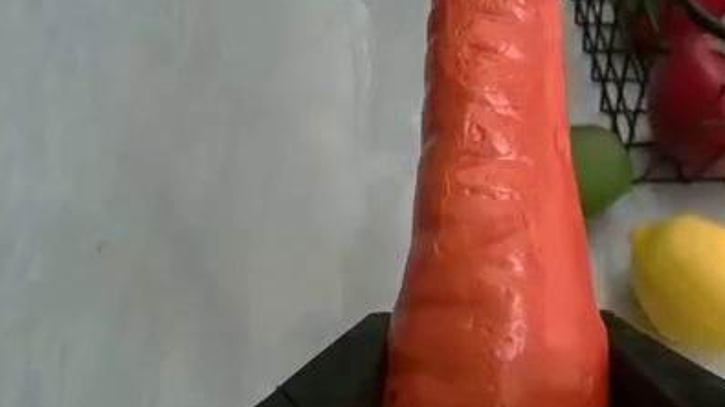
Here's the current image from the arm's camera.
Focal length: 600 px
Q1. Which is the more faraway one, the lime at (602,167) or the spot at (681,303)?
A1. For the lime at (602,167) versus the spot at (681,303), the deeper object is the lime at (602,167).

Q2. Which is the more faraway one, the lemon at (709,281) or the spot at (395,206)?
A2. For the lemon at (709,281) versus the spot at (395,206), the deeper object is the spot at (395,206).

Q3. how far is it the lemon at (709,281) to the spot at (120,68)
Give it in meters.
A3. Between the lemon at (709,281) and the spot at (120,68), the distance is 0.337 m.

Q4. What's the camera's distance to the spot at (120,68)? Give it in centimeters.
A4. The range from the camera to the spot at (120,68) is 37.3 cm.

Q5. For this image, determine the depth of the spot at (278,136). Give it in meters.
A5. From the lens, the spot at (278,136) is about 0.339 m away.

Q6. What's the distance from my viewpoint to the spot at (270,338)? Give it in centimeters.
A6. Looking through the camera, the spot at (270,338) is about 27.1 cm away.

